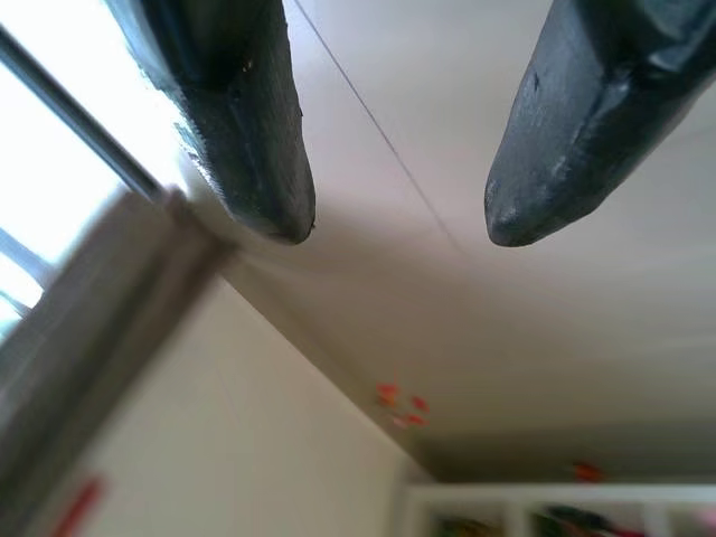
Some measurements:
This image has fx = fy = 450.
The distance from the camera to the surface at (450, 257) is 0.97 m.
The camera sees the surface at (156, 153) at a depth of 1.00 m.
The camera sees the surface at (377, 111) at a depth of 0.82 m.
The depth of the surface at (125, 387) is 0.85 m.
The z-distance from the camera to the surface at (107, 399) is 0.82 m.
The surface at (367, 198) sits 0.93 m from the camera.
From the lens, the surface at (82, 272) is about 0.83 m away.
